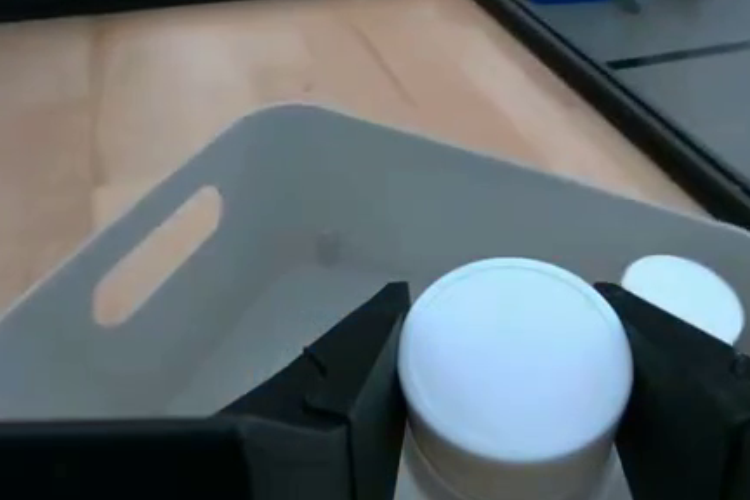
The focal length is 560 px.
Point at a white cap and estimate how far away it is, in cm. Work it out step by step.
Pixel: (514, 349)
Edges: (401, 386), (631, 386)
Apparent size = 631 − 401 = 230 px
Real size ≈ 3.1 cm
Distance = focal length × real size / apparent size = 560 × 3.1 / 230 = 7.5 cm
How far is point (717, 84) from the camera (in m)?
2.210
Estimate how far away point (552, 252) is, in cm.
20.5
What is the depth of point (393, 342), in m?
0.081
